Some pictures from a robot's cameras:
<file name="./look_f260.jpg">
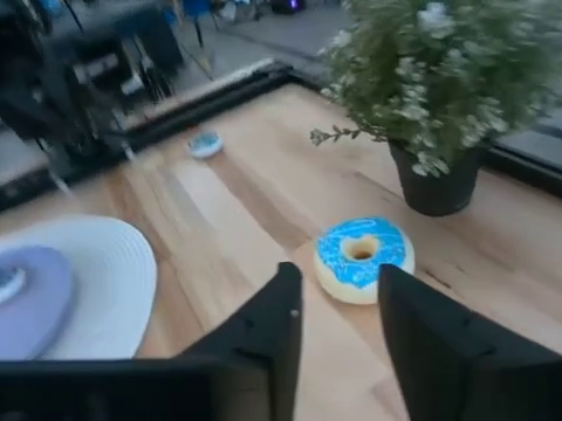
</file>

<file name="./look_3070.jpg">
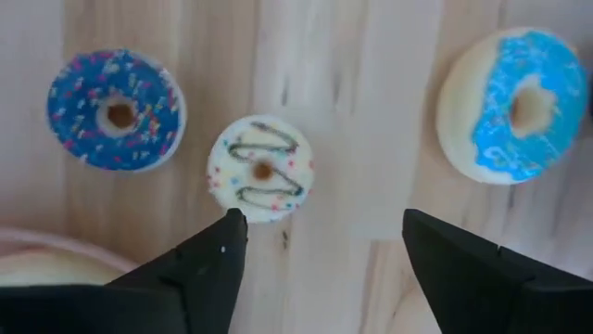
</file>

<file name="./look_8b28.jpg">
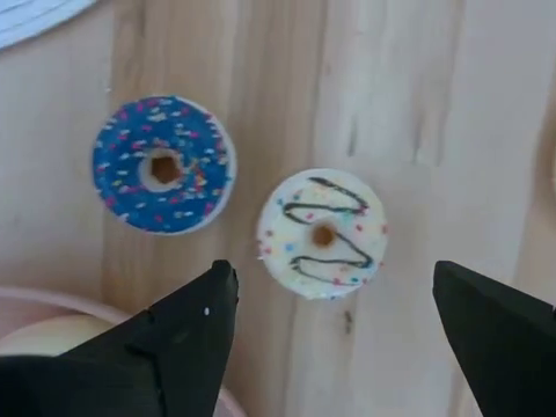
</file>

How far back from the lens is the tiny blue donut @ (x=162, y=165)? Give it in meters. 0.132m
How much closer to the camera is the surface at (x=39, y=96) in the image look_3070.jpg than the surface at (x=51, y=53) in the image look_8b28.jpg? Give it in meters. 0.020m
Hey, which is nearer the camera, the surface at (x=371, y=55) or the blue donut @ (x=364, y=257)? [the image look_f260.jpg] the surface at (x=371, y=55)
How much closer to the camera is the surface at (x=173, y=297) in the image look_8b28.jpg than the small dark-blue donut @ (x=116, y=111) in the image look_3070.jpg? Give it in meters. 0.035m
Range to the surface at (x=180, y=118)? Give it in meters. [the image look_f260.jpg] 0.645m
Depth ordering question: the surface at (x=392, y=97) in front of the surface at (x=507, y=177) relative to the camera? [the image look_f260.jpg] yes
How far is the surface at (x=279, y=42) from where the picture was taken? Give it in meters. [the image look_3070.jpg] 0.142m
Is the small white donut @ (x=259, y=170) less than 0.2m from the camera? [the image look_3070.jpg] yes
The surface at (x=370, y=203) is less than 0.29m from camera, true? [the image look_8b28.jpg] yes
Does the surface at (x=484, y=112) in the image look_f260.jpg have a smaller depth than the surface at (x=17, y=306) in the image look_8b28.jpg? no
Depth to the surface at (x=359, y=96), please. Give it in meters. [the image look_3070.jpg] 0.157m
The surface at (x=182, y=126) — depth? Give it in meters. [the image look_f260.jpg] 0.644m
